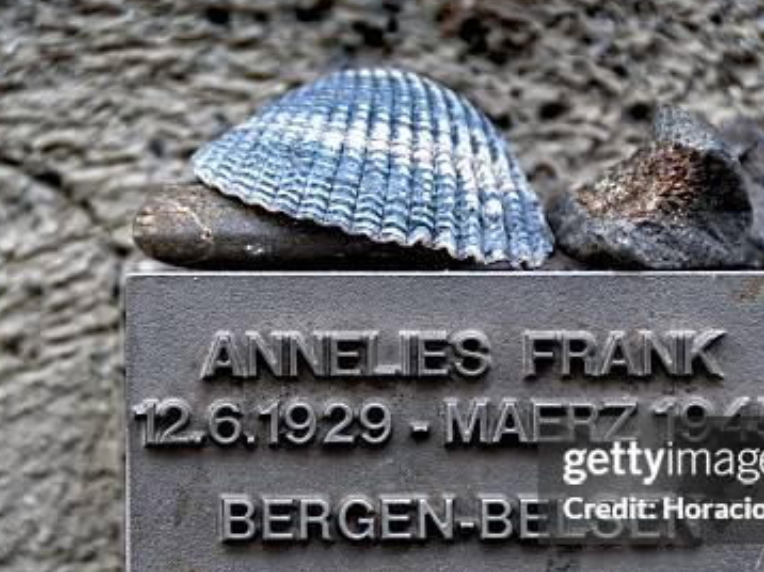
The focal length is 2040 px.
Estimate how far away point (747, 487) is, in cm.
30.9
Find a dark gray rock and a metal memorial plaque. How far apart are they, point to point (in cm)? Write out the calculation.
Dark gray rock: pixel (255, 235), depth ≈ 30.3 cm
Metal memorial plaque: pixel (425, 432), depth ≈ 30.6 cm
Offset across the image ≈ 3.9 cm
Depth offset = 30.6 − 30.3 = 0.3 cm
Distance = √(offset across the image² + depth offset²) = √(3.9² + 0.3²) = 3.9 cm
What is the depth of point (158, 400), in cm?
30.4
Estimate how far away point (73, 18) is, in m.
0.34
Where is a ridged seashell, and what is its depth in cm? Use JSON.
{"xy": [385, 167], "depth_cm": 30.4}
